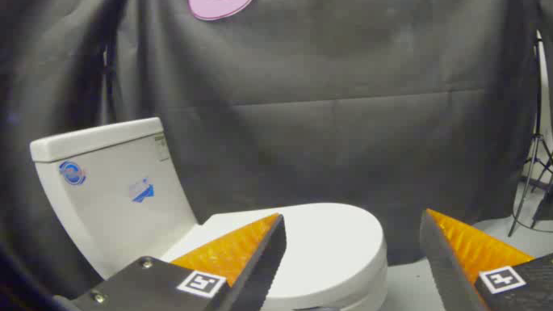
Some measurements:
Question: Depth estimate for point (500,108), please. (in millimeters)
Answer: The camera is 594 millimeters from point (500,108).

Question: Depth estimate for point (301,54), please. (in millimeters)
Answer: The camera is 728 millimeters from point (301,54).

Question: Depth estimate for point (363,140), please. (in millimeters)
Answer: The camera is 731 millimeters from point (363,140).

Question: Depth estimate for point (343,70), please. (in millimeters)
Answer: The camera is 702 millimeters from point (343,70).

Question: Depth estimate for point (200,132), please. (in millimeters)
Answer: The camera is 893 millimeters from point (200,132).

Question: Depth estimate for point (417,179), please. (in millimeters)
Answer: The camera is 719 millimeters from point (417,179).

